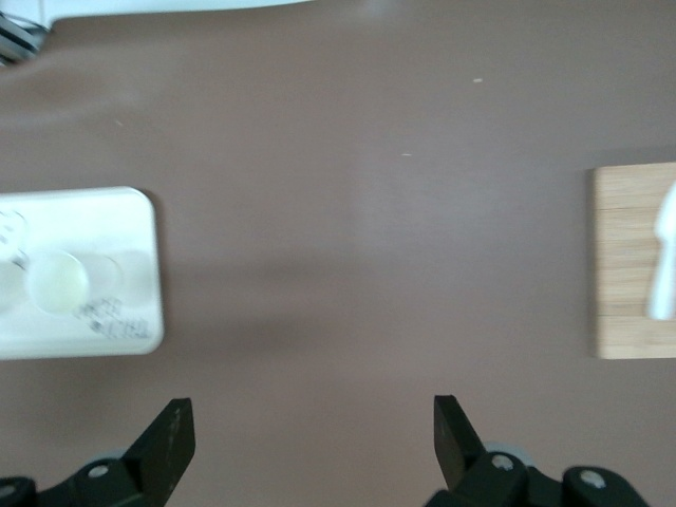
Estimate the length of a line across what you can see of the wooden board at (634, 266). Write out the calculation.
Actual span ≈ 23.4 cm
Opposite edges: (634, 166), (634, 357)
Span in the image = 357 − 166 = 191 px
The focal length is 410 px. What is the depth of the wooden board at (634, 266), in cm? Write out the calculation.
Depth = focal length × actual span / span in the image = 410 × 23.4 / 191 = 50.2 cm
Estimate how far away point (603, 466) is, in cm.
52.1
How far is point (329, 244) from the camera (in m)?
0.530
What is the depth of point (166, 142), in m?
0.536
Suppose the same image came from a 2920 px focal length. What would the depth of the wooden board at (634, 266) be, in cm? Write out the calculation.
Depth = focal length × actual span / span in the image = 2920 × 23.4 / 191 = 357.7 cm
